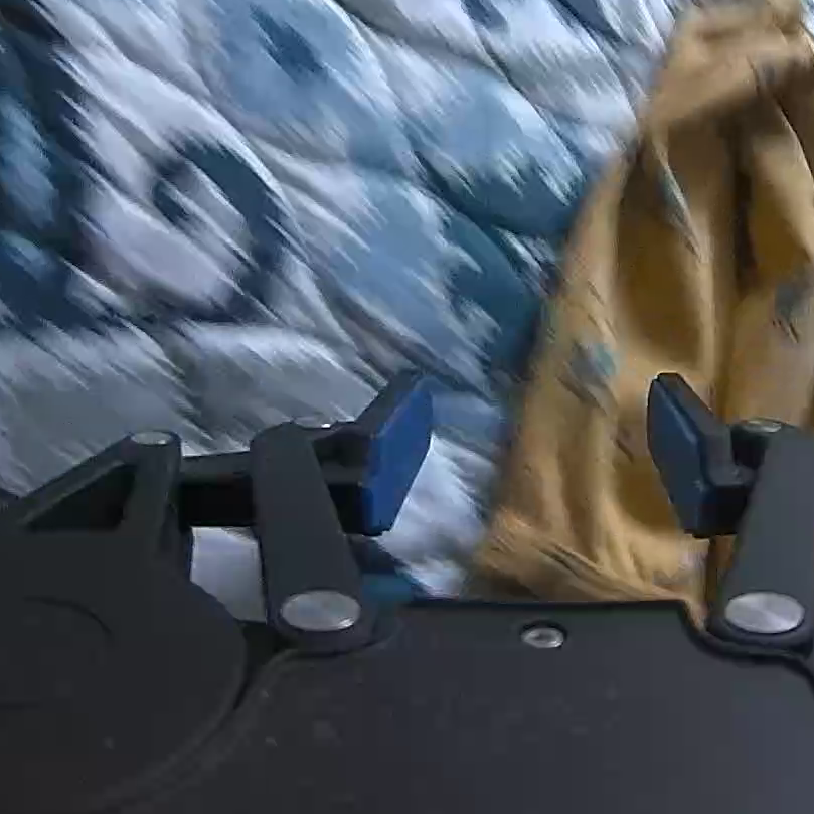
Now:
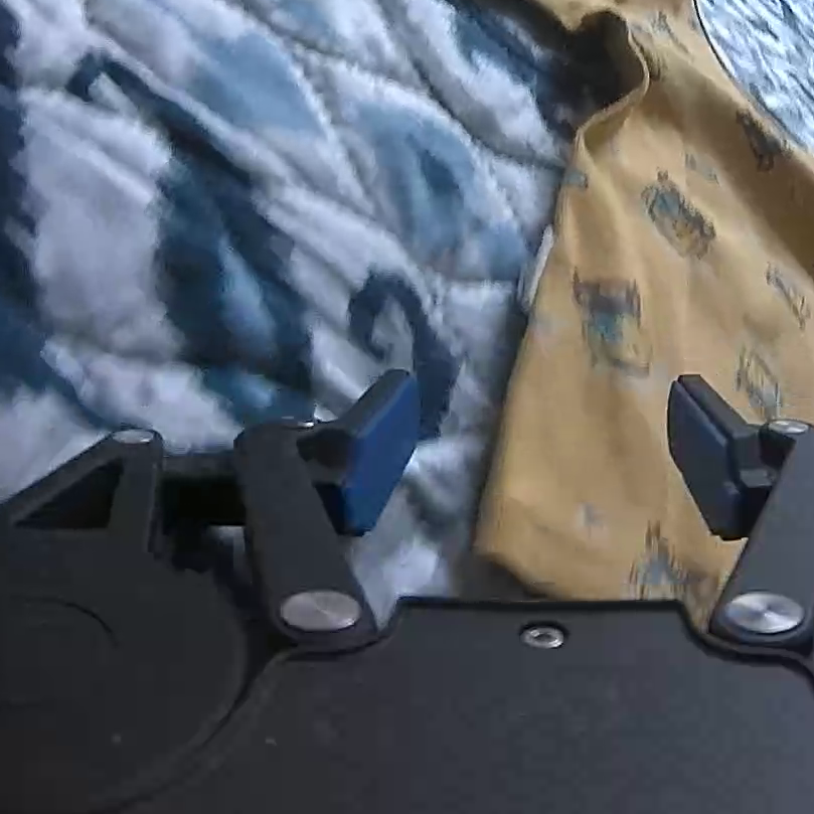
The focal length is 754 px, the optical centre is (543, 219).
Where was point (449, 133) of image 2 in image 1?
[319, 8]
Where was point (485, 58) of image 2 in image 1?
out of view
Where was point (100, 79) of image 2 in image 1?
out of view
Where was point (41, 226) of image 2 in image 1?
out of view
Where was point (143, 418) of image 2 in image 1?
out of view
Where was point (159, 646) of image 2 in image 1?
on the gripper
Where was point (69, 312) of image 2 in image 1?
out of view
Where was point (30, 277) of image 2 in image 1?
out of view
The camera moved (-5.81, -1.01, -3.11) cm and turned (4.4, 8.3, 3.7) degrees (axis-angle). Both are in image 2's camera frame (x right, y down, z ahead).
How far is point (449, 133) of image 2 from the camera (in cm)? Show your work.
In image 1: (319, 8)
Lens distortion: too large to triangulate
Depth: about 20.2 cm
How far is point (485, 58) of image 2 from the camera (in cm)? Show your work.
In image 1: out of view, so can't triangulate
Depth: about 23.1 cm
